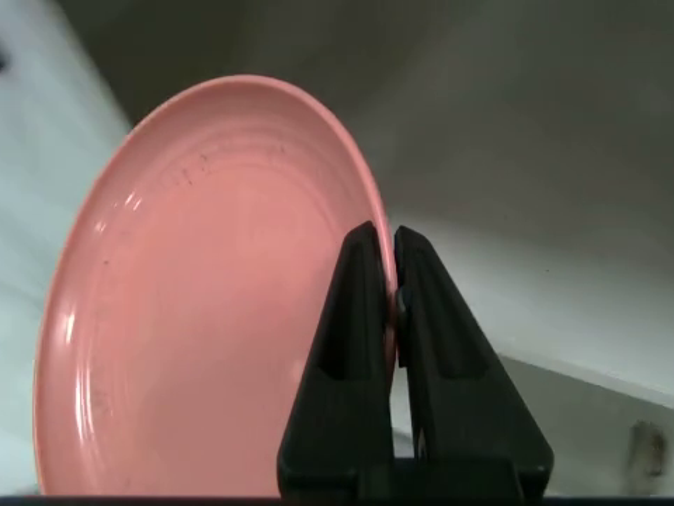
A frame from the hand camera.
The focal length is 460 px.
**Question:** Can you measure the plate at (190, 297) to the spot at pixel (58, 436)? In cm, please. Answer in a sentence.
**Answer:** The spot at pixel (58, 436) lies at a distance from the plate at (190, 297) of about 8.4cm.

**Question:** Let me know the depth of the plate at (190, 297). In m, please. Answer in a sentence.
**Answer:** The plate at (190, 297) has a depth from the camera of 0.183m.

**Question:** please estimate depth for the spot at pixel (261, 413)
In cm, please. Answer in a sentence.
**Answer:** The distance between the lens and the spot at pixel (261, 413) is 15.4cm.

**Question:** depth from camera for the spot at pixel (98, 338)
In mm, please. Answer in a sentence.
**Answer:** Along the camera's viewing axis, the spot at pixel (98, 338) is 208mm out.

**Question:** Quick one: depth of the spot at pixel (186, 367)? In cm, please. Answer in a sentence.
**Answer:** The z-distance from the camera to the spot at pixel (186, 367) is 17.8cm.

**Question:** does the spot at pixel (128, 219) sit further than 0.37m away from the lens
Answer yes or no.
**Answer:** No.

